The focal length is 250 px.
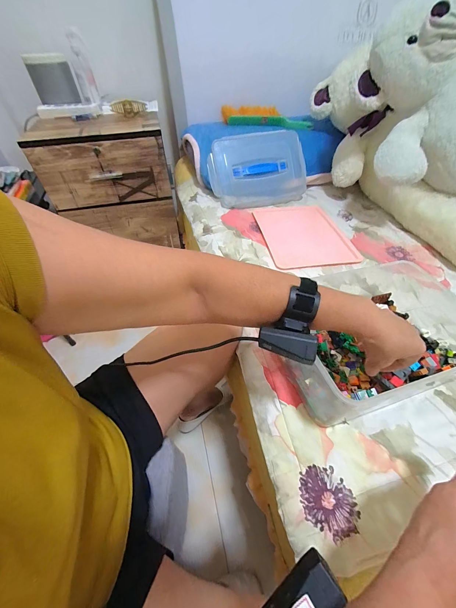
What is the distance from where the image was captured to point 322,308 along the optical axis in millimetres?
292

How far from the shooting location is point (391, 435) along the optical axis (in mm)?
376

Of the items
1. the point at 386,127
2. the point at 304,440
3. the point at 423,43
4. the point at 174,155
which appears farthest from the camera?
the point at 174,155

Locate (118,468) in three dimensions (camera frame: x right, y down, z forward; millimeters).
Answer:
(-164, 247, 375)

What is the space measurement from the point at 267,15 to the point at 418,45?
72.1cm

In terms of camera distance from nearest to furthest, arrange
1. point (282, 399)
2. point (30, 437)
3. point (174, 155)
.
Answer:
point (30, 437), point (282, 399), point (174, 155)

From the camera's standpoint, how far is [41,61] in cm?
79.5

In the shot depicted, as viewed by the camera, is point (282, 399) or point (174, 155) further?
point (174, 155)

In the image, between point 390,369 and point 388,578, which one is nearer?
point 388,578

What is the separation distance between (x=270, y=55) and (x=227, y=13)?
274 mm

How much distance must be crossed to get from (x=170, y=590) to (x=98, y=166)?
989mm

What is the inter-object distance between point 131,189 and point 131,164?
0.276ft

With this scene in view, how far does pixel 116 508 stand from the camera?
1.094ft

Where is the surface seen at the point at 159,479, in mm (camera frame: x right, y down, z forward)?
(-140, 357, 509)

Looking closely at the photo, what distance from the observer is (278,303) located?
29.2cm

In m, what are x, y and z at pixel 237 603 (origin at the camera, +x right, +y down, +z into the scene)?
(0.011, 0.332, 0.277)

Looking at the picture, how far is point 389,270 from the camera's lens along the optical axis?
2.013 feet

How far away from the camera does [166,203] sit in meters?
0.925

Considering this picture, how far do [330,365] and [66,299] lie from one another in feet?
1.349

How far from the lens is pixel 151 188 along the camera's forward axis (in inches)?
34.50

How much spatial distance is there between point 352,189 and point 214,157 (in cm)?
49.5

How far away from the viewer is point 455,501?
0.718 ft

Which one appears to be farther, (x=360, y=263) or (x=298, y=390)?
(x=360, y=263)
